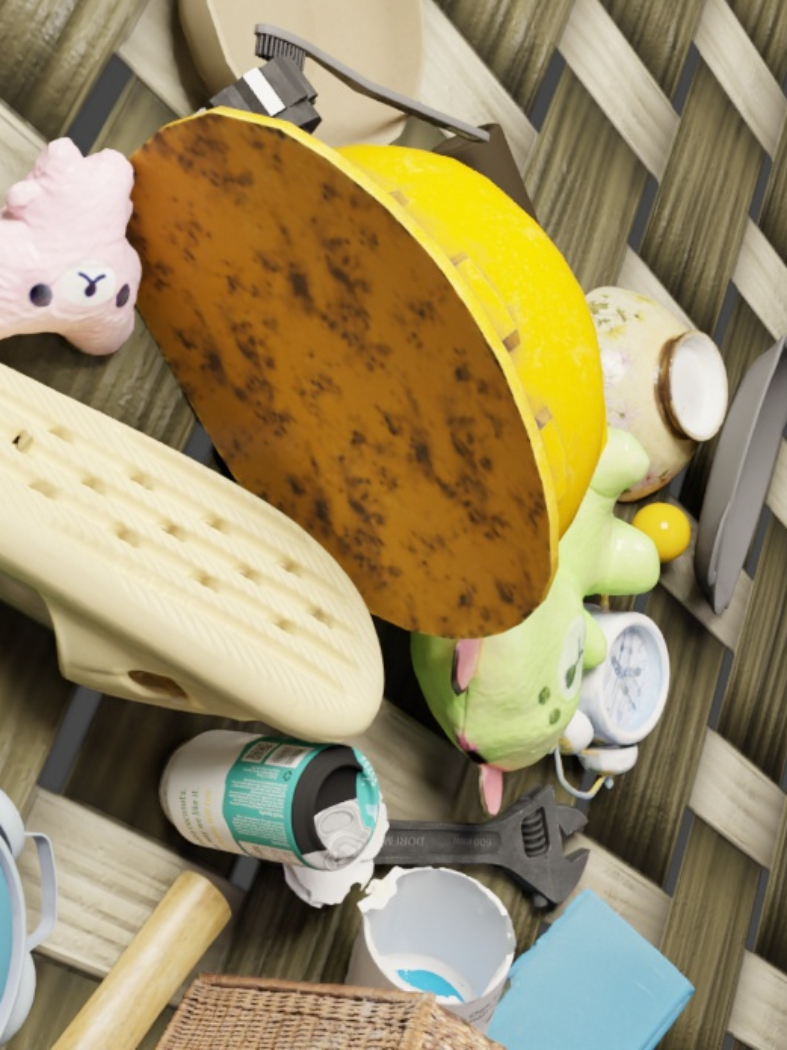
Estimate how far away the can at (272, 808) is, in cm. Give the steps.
Edges: (159, 785), (384, 818)
Physical size parallel to the image plane ≈ 10.3 cm
Apparent size = √((384 − 159)² + (818 − 785)²) = 227 px
Focal length ≈ 1390 px
Depth = focal length × physical size ÷ apparent size = 1390 × 10.3 ÷ 227 = 63.1 cm
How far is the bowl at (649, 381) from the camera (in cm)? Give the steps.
Edges: (615, 286), (652, 494)
Physical size parallel to the image plane ≈ 13.9 cm
Apparent size = √((652 − 615)² + (494 − 286)²) = 211 px
Depth = focal length × physical size ÷ apparent size = 1390 × 13.9 ÷ 211 = 91.6 cm
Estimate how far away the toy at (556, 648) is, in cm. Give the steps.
Edges: (648, 456), (421, 693)
Physical size parallel to the image plane ≈ 18.3 cm
Apparent size = √((648 − 421)² + (693 − 456)²) = 328 px
Depth = focal length × physical size ÷ apparent size = 1390 × 18.3 ÷ 328 = 77.6 cm
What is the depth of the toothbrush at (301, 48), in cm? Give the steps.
Edges: (254, 34), (491, 134)
Physical size parallel to the image plane ≈ 12.8 cm
Apparent size = √((491 − 254)² + (134 − 34)²) = 257 px
Depth = focal length × physical size ÷ apparent size = 1390 × 12.8 ÷ 257 = 69.2 cm
